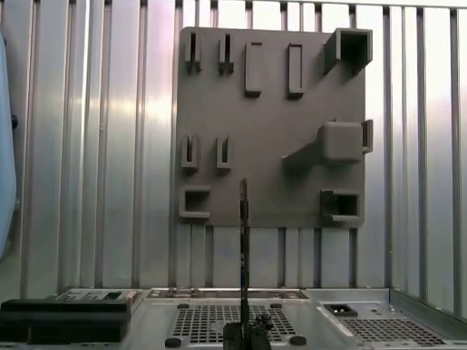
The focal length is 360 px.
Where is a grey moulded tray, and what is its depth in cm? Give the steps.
Location: (270, 101)
Edge pixels: (177, 127), (371, 128)
Size in pixels = √((371 − 177)² + (128 − 127)²) = 194 px
Physical size ≈ 20.1 cm
Distance from the camera = focal length × physical size ÷ size in pixels = 360 × 20.1 ÷ 194 = 37.3 cm
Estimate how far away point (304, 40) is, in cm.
39.6
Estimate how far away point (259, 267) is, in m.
0.392
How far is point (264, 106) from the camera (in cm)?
39.2
